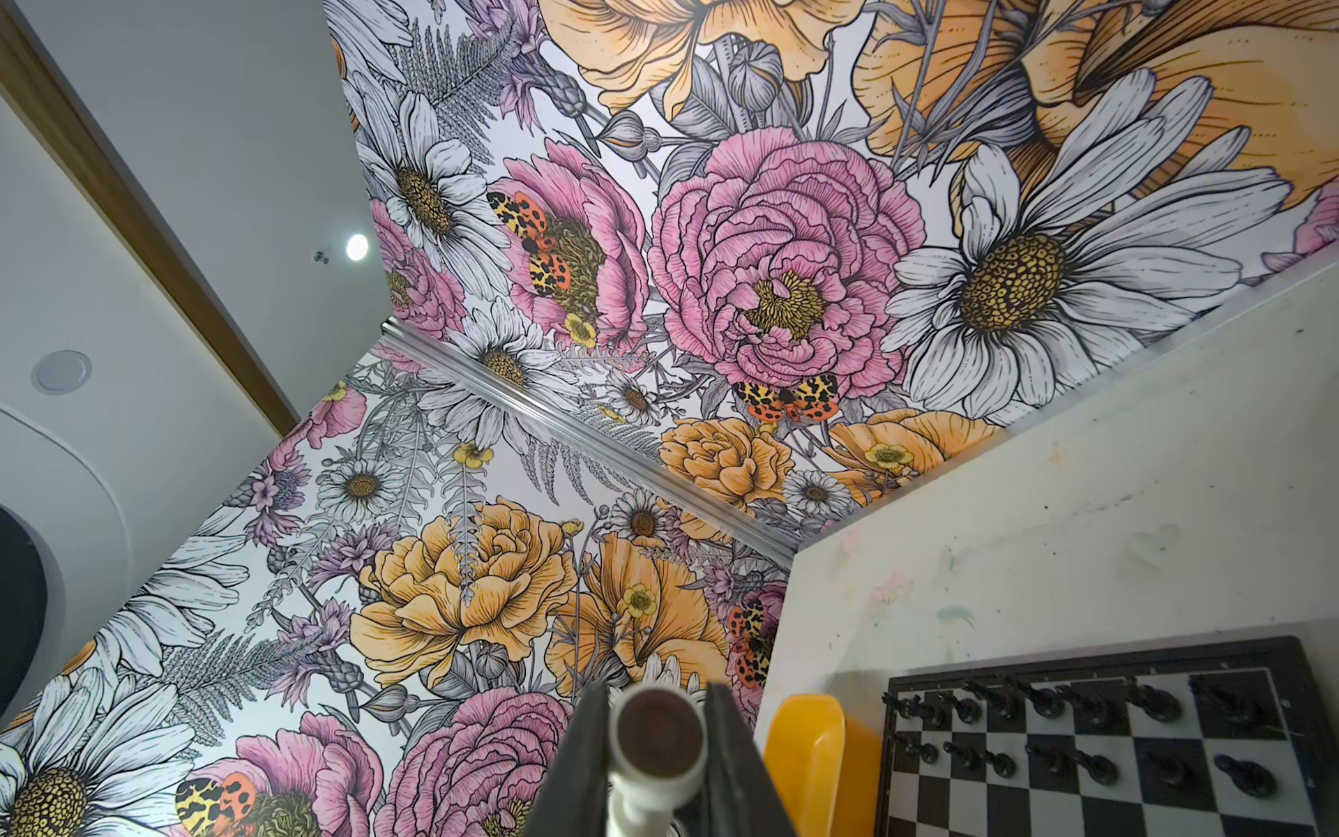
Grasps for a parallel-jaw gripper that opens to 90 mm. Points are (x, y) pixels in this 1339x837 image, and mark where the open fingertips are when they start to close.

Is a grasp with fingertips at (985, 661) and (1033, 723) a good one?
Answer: No

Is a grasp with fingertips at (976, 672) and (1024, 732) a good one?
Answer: Yes

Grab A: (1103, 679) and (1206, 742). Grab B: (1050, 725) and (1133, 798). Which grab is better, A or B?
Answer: A

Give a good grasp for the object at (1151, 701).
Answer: [[1136, 731], [1169, 678]]

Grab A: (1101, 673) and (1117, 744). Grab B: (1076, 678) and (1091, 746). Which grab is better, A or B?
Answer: B

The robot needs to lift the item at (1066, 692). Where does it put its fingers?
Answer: [[1074, 742], [1095, 672]]

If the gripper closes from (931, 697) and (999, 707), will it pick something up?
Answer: No

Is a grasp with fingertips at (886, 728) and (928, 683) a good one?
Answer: Yes

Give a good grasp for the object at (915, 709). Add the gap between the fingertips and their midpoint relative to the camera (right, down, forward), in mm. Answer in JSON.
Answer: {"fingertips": [[910, 738], [926, 685]], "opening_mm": 49, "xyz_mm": [259, 247, 461]}

